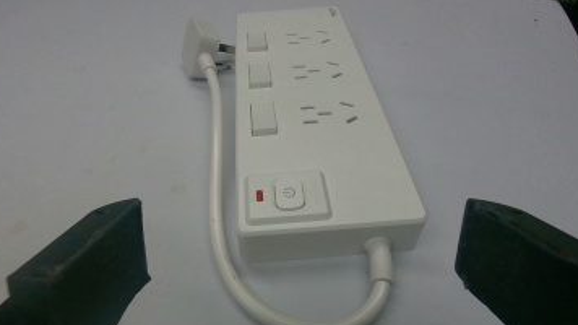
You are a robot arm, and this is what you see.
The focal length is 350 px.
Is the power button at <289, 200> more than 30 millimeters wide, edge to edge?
nope

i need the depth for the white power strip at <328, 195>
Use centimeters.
16 centimeters

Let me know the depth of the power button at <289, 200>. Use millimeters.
159 millimeters

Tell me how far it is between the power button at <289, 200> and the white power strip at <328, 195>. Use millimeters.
18 millimeters

